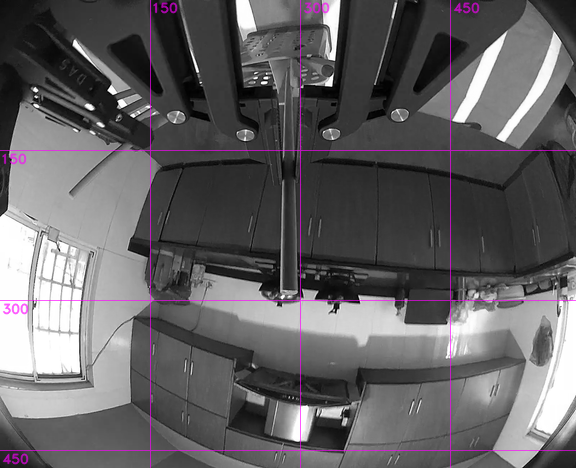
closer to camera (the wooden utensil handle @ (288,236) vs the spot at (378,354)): wooden utensil handle @ (288,236)
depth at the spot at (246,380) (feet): 4
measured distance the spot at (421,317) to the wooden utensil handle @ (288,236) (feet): 6
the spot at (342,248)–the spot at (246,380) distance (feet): 4
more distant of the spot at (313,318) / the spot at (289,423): spot at (313,318)
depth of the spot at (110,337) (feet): 4
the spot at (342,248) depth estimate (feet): 4
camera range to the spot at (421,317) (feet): 5
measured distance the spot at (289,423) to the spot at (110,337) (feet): 5
